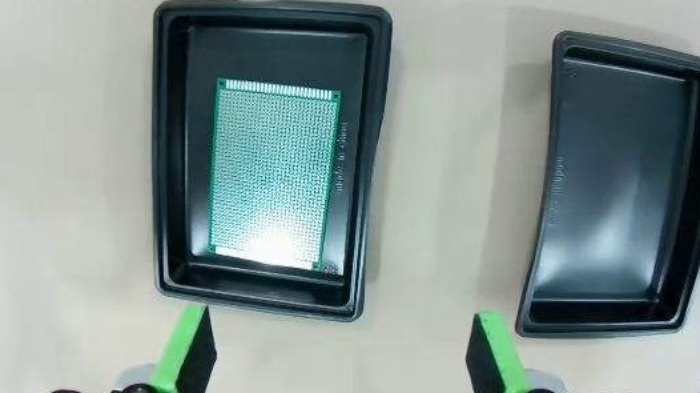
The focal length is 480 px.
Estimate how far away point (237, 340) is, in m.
0.342
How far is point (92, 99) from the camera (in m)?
0.308
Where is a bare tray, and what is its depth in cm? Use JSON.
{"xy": [620, 204], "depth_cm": 28.5}
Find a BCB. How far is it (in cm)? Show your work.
Pixel: (277, 173)
Edges: (260, 262), (280, 84)
Apparent size = sqrt((280 - 260)^2 + (262 - 84)^2) = 179 px
Actual size ≈ 12.0 cm
Distance = focal length * actual size / apparent size = 480 * 12.0 / 179 = 32.2 cm
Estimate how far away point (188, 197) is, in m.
0.313
